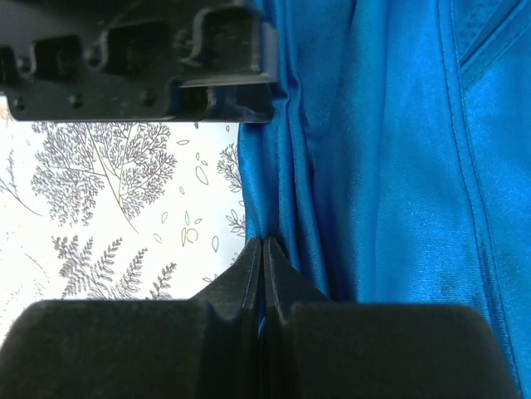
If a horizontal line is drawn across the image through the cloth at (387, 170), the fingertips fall below it.
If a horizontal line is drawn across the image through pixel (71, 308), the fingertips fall above it.
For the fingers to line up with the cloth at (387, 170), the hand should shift 5.3 cm to the right.
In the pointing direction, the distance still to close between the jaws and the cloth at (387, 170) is 1.9 cm.
